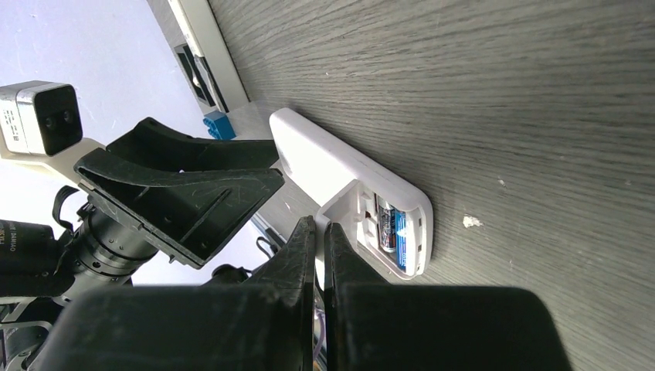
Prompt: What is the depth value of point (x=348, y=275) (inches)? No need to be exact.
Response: Relative to the camera, point (x=348, y=275) sits at a depth of 3in.

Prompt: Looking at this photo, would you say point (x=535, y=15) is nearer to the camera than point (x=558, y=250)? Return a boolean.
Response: True

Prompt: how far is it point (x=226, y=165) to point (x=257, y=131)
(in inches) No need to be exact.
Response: The actual distance between point (x=226, y=165) and point (x=257, y=131) is close to 3in.

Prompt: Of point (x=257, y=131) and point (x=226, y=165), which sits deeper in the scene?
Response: Between point (x=257, y=131) and point (x=226, y=165), the more distant from the lens is point (x=257, y=131).

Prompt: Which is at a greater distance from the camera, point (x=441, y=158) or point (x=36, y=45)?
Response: Out of point (x=441, y=158) and point (x=36, y=45), the one further from the camera is point (x=36, y=45).

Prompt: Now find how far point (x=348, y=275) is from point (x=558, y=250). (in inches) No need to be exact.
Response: Taking depth into account, point (x=558, y=250) and point (x=348, y=275) are 3in apart.

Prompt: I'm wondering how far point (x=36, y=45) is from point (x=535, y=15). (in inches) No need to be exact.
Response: The distance from point (x=535, y=15) to point (x=36, y=45) is 28in.

